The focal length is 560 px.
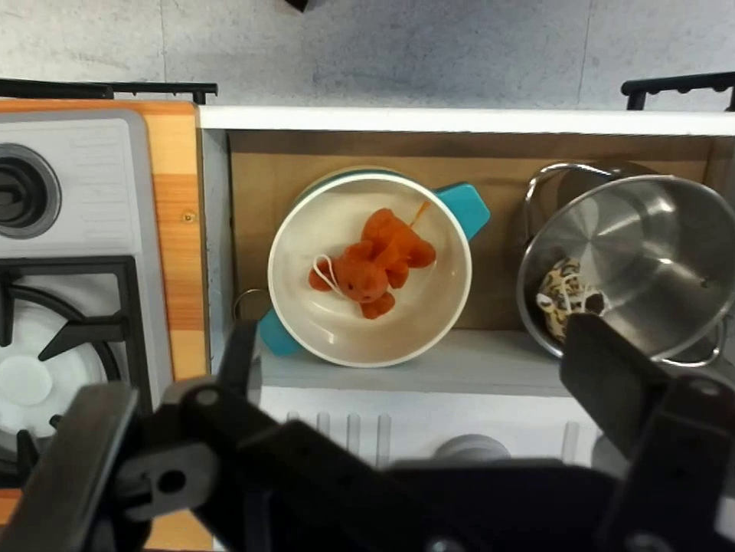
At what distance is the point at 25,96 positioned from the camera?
34.7 centimetres

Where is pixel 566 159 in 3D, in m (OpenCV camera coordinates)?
(0.133, -0.078, 0.389)

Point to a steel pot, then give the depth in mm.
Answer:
(666, 231), 366 mm

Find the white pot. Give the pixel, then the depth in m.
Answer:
[429,318], 0.360 m

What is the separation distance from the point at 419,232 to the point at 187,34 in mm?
640

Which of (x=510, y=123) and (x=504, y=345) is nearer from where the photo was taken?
(x=510, y=123)

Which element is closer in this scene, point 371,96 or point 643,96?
point 643,96

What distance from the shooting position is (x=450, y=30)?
82.2cm

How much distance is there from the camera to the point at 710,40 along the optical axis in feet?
2.729

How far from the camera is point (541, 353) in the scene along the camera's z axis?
390mm

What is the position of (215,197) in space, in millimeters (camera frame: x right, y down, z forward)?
(-96, -49, 346)

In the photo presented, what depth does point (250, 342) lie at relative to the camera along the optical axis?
14.1 centimetres

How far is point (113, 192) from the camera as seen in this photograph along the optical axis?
289mm

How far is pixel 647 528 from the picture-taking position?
73mm

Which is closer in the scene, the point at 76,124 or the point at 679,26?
the point at 76,124

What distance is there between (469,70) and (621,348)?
30.37 inches

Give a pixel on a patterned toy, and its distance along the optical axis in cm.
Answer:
(563, 294), 37.0 cm

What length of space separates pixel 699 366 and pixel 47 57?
917mm

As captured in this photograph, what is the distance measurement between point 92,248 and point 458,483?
0.885ft

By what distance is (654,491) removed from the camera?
0.081 meters

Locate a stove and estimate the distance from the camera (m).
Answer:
[16,383], 0.320 m
